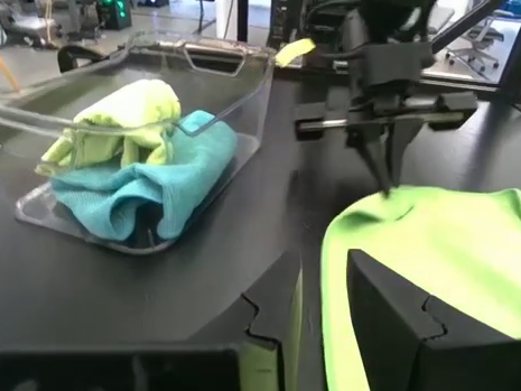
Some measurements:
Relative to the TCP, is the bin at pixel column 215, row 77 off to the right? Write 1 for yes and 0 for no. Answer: 0
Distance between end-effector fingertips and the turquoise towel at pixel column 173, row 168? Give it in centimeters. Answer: About 22.2 centimeters.
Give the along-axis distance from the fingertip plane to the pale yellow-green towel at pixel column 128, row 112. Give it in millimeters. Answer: Approximately 224 millimeters.
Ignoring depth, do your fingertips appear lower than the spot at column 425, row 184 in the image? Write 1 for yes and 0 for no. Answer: 1.
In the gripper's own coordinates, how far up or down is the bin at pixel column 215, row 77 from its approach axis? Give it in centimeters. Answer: The up/down move of the end effector in its own frame that lines it up with the bin at pixel column 215, row 77 is 5.1 centimeters up.
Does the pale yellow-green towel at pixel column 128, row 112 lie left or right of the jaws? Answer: Left.
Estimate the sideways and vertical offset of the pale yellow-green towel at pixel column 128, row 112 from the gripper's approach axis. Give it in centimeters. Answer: It's 15.3 centimeters to the left and 2.4 centimeters up in the gripper's frame.
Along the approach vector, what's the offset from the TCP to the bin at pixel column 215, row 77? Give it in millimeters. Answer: The bin at pixel column 215, row 77: 369 millimeters.
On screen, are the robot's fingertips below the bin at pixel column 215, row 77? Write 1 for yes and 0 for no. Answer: 1.
